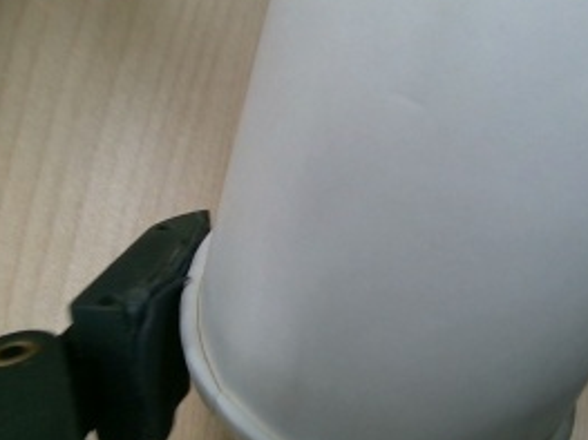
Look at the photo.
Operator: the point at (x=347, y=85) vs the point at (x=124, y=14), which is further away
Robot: The point at (x=124, y=14)
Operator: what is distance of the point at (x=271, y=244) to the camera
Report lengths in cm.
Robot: 6.3 cm
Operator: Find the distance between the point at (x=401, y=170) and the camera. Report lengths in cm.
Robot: 5.0 cm
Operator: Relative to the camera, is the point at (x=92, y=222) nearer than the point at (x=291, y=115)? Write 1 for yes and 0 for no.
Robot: 0
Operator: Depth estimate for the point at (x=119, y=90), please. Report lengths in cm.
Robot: 14.5 cm
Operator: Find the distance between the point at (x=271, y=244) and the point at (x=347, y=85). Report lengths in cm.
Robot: 2.3 cm
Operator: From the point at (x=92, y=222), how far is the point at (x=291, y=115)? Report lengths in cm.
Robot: 9.8 cm
